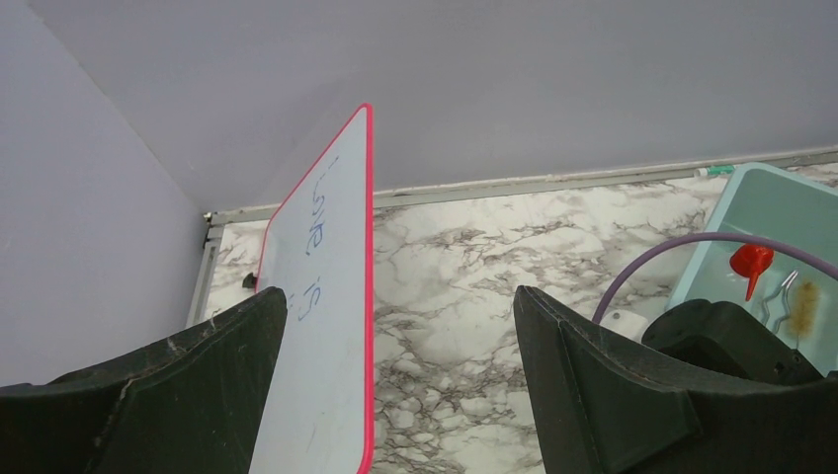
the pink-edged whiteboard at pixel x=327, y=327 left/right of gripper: left
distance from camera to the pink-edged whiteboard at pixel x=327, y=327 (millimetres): 396
